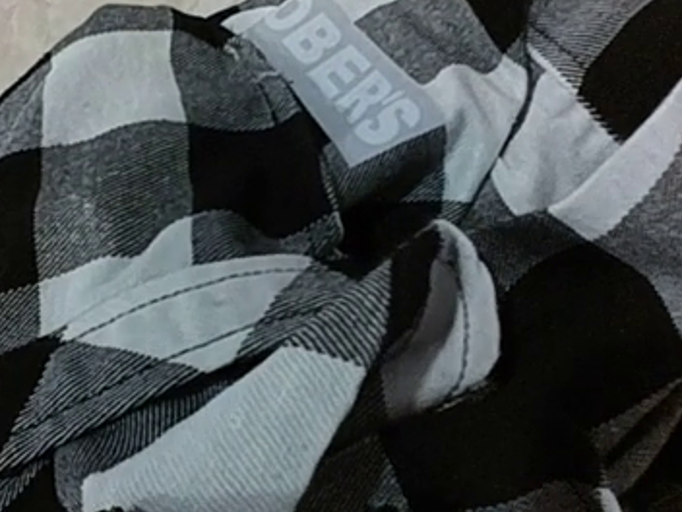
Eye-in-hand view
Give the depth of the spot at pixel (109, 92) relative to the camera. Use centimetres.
13.6 cm

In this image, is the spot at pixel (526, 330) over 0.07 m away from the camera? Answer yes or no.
yes

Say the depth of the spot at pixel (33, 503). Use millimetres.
105 mm

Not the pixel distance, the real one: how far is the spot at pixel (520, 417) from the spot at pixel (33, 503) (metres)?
0.090 m

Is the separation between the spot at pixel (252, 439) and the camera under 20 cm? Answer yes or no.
yes

